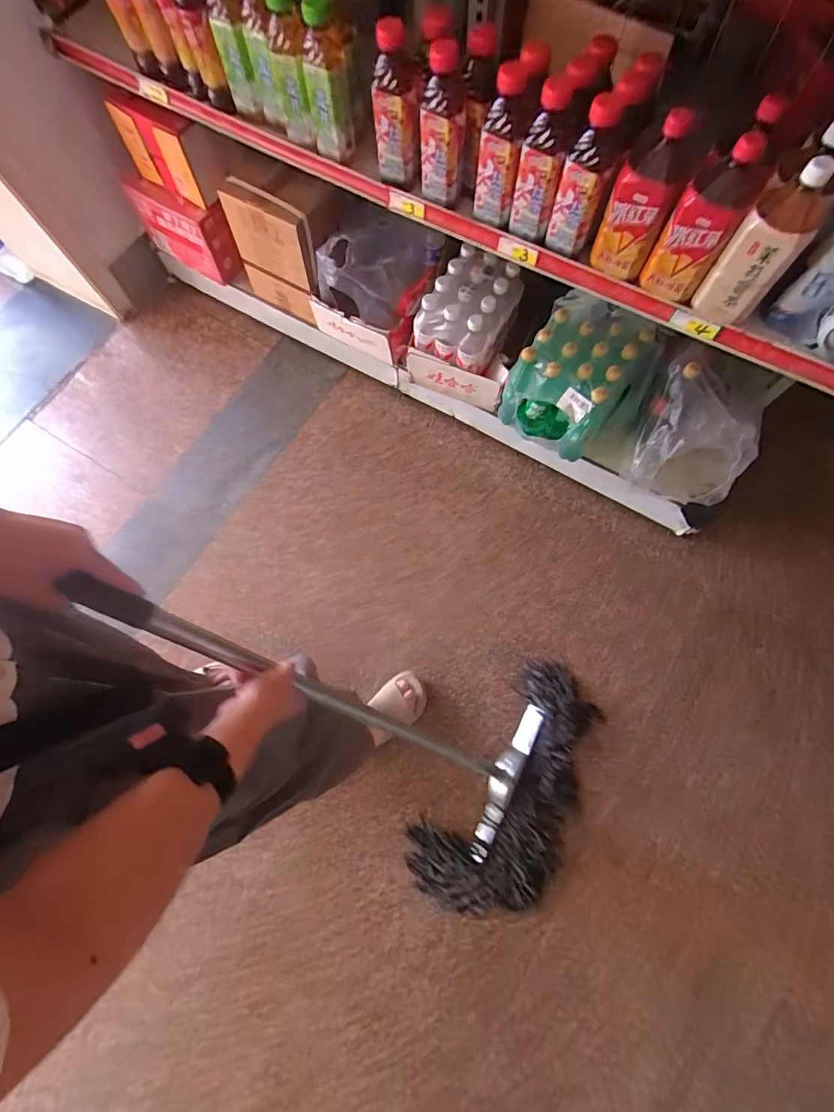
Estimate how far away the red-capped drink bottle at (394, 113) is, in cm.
71.3
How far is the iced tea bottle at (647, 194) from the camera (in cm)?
64.3
